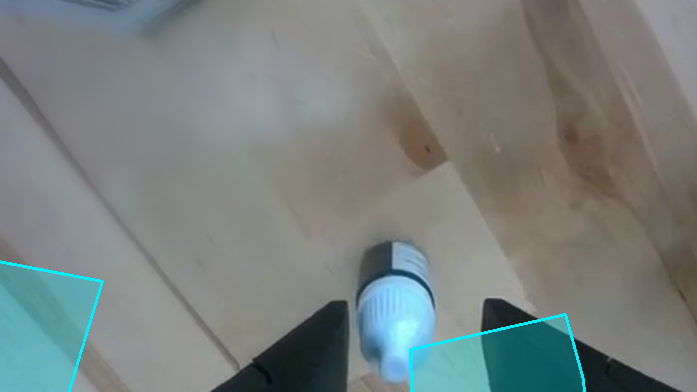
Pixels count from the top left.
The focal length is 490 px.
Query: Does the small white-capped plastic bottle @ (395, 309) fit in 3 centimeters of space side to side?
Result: Yep
